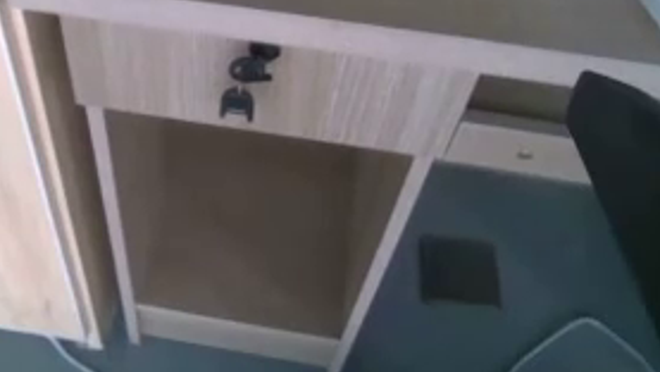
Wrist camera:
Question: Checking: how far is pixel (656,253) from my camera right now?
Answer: That's 11.4 centimetres.

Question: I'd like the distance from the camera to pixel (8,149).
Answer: Approximately 62.5 centimetres.

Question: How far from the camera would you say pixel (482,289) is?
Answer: Depth: 117.7 centimetres.

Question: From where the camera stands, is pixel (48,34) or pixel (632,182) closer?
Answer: It looks like pixel (632,182) is nearer.

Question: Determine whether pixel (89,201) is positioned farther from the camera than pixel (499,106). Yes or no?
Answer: yes

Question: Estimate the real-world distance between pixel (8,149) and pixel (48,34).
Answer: Approximately 12.7 centimetres.

